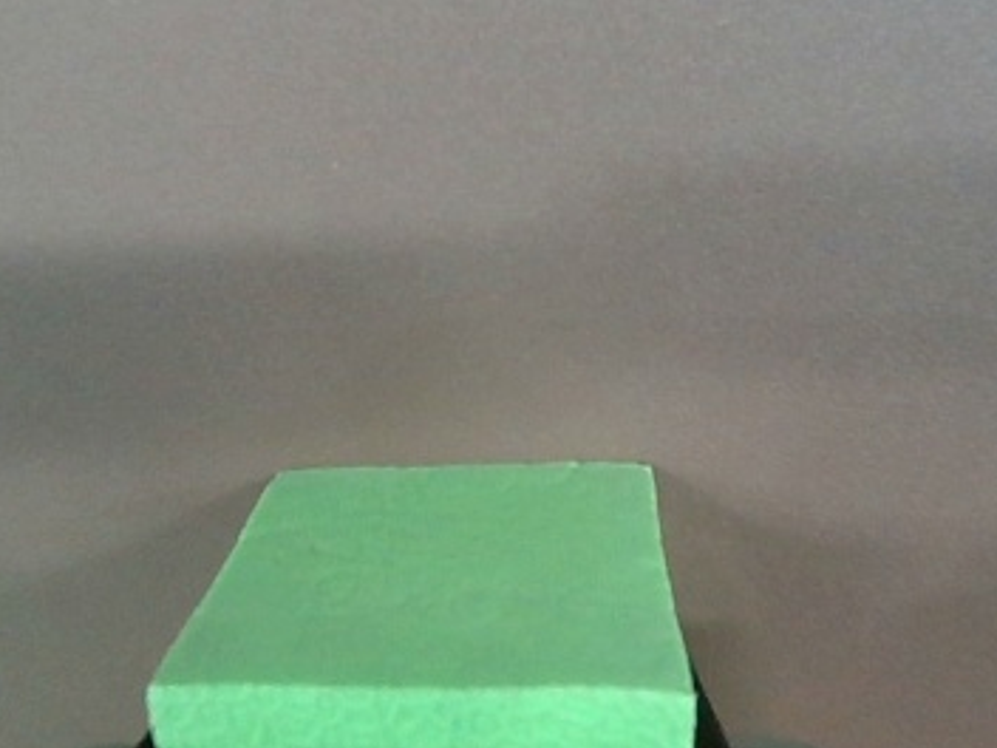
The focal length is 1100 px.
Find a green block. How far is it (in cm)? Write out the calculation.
Pixel: (420, 706)
Opposite edges: (151, 709), (692, 702)
Apparent size = sqrt((692 - 151)**2 + (709 - 702)**2) = 541 px
Actual size ~ 5.8 cm
Distance from the camera = focal length * actual size / apparent size = 1100 * 5.8 / 541 = 11.8 cm
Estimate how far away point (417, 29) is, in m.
0.158
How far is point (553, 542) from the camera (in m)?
0.145
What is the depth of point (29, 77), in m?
0.165
